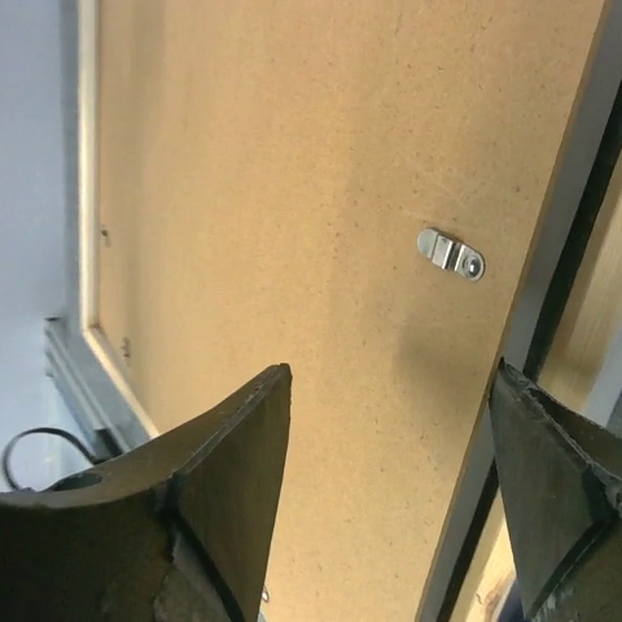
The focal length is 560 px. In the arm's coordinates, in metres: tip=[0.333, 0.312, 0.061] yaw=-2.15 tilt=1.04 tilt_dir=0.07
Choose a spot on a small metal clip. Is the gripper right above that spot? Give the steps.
Small metal clip: at (449, 253)
Where the gripper would land: (457, 359)
Gap right in the image ~ -0.004 m
Gap up in the image ~ 0.032 m
Image right, in the arm's axes = (cos(yaw), sin(yaw)) = (cos(-2.15), sin(-2.15)) = (-0.547, -0.837)
Image up, in the arm's axes = (-sin(yaw), cos(yaw)) = (0.837, -0.547)
Move = gap right * image right + gap up * image up = -0.004 * (-0.547, -0.837) + 0.032 * (0.837, -0.547) = (0.029, -0.014) m
Target = tip + move = (0.333, 0.312) + (0.029, -0.014) = (0.362, 0.298) m
Length of the move = sqrt(0.029**2 + (-0.014)**2) = 0.032 m
Lined up (within 0.02 m)? 0.032 >= 0.02, so no
